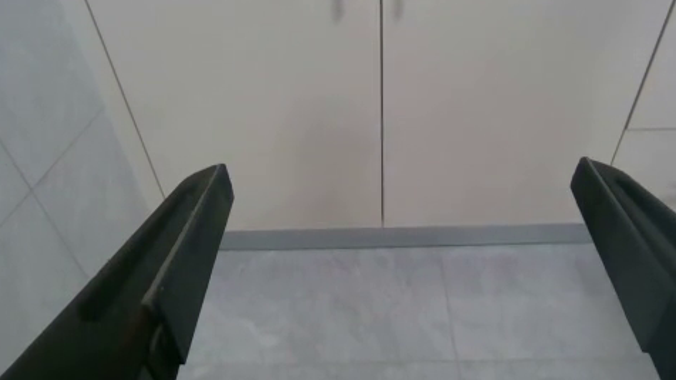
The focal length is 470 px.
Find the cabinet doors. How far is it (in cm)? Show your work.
Location: (486, 80)
Endpoints: (383, 81), (638, 81)
Apparent size = 638 - 383 = 255 px
True size ≈ 39.8 cm
Distance = focal length * true size / apparent size = 470 * 39.8 / 255 = 73.4 cm
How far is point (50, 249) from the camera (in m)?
0.615
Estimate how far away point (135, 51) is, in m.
0.681
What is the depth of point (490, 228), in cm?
101.0
